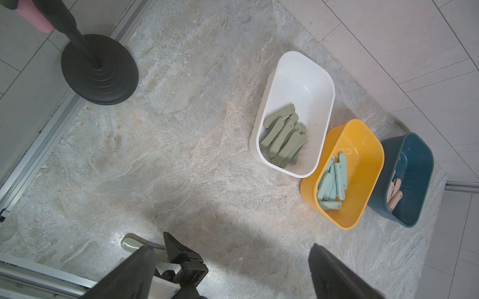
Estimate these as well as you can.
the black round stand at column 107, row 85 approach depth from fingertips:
10in
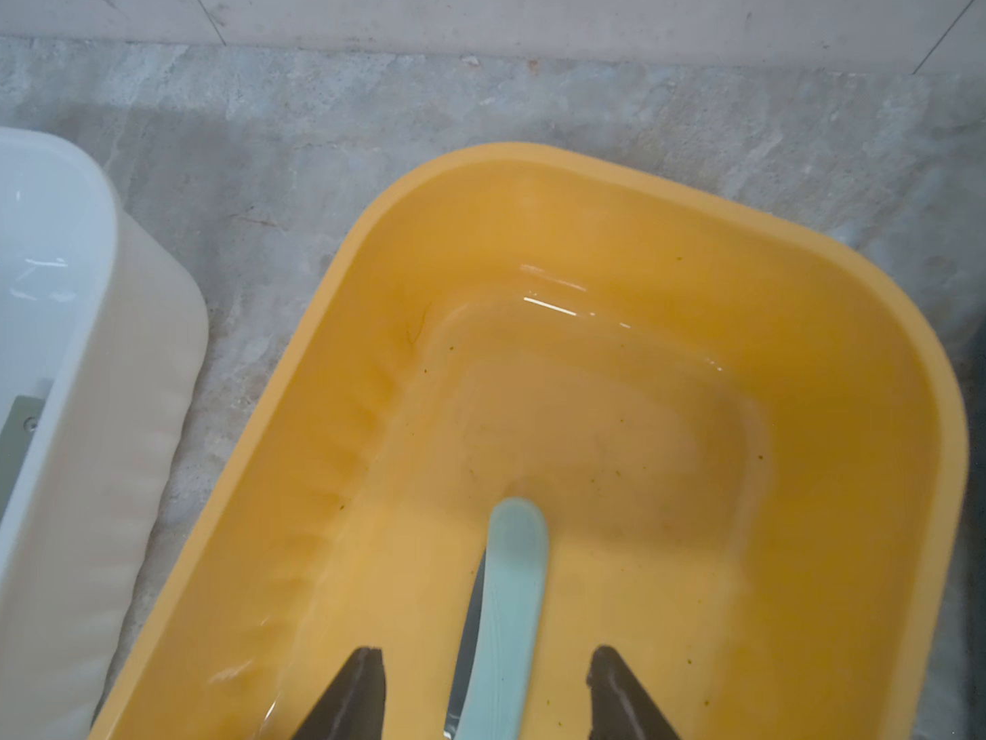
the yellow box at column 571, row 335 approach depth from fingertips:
4in
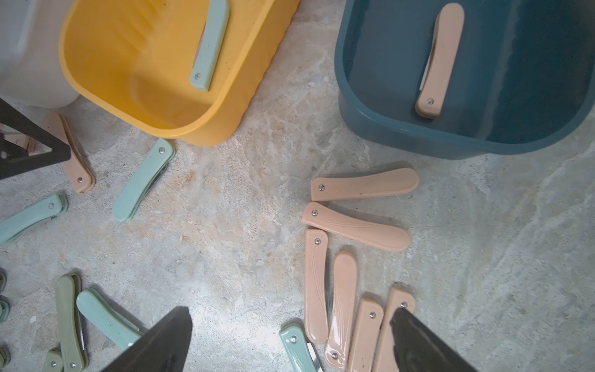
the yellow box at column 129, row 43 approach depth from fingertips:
8in
